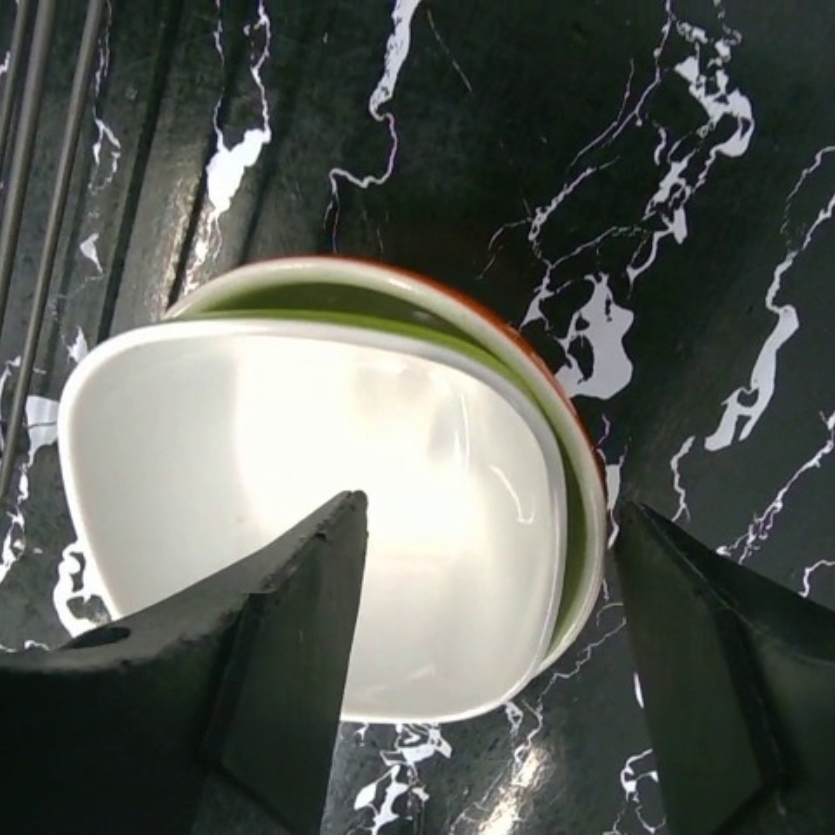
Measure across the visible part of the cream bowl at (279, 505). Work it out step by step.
True size ~ 10.7 cm
Opposite edges: (68, 495), (563, 545)
Size in the image = sqrt((563 - 68)**2 + (545 - 495)**2) = 498 px
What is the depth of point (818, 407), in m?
0.225
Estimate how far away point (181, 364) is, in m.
0.144
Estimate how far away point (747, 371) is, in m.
0.221
